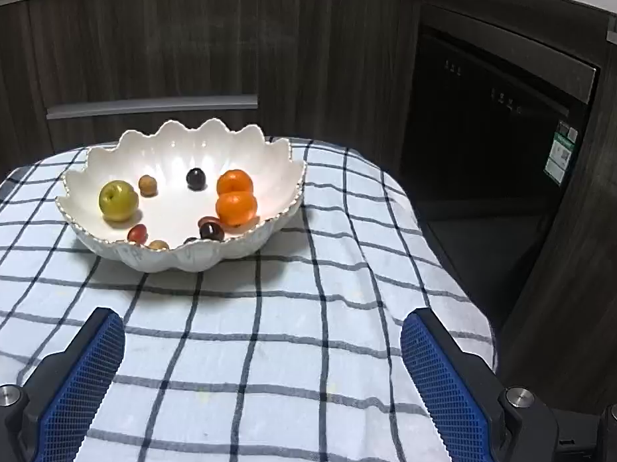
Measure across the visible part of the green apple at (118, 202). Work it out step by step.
Real size: about 4.8 cm
Endpoints: (118, 180), (118, 221)
Size in pixels = 221 - 180 = 41 px
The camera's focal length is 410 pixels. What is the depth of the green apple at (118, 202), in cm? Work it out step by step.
Distance = focal length * real size / size in pixels = 410 * 4.8 / 41 = 48.0 cm
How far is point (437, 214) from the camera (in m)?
0.908
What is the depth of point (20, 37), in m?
0.884
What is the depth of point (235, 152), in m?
0.557
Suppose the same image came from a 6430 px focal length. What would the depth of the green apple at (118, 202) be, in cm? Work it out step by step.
Distance = focal length * real size / size in pixels = 6430 * 4.8 / 41 = 752.8 cm
